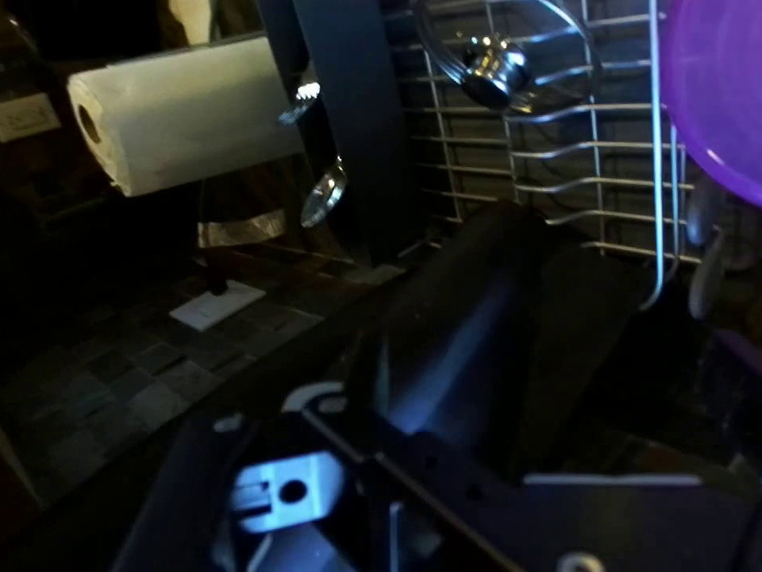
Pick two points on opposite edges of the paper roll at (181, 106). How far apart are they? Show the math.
Real size ≈ 13.8 cm
Endpoints: (168, 54), (201, 179)
Apparent size = √((201 - 168)² + (179 - 54)²) = 129 px
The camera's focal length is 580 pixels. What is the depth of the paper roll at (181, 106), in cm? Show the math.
Distance = focal length × real size / apparent size = 580 × 13.8 / 129 = 62.0 cm
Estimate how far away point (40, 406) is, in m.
0.775
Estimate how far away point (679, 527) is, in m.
0.086
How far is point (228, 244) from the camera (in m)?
0.934
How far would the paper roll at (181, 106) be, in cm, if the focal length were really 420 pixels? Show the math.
Distance = focal length × real size / apparent size = 420 × 13.8 / 129 = 44.9 cm
